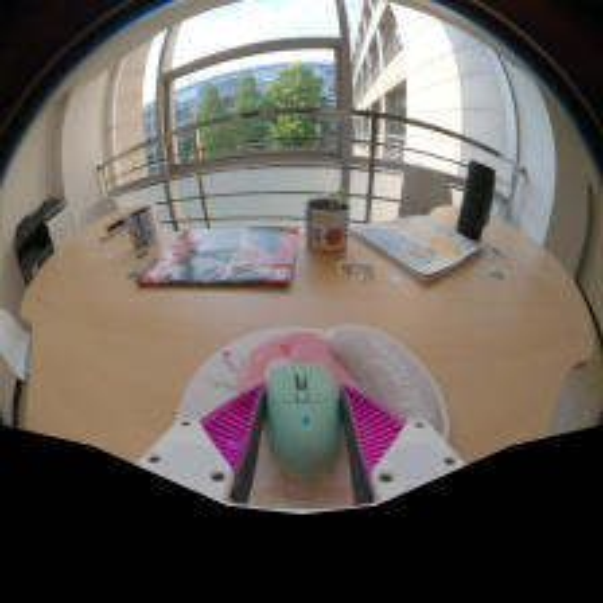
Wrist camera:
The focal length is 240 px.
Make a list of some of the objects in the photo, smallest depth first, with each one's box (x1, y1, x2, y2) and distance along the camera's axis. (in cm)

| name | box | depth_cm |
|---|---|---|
| puzzle piece | [388, 272, 404, 285] | 35.0 |
| tin can | [307, 197, 350, 258] | 35.1 |
| red magazine | [137, 226, 299, 285] | 39.8 |
| white book | [350, 215, 485, 283] | 40.6 |
| black cylindrical speaker | [458, 162, 495, 240] | 41.4 |
| tin can | [127, 207, 159, 248] | 43.1 |
| white chair | [398, 167, 452, 218] | 108.0 |

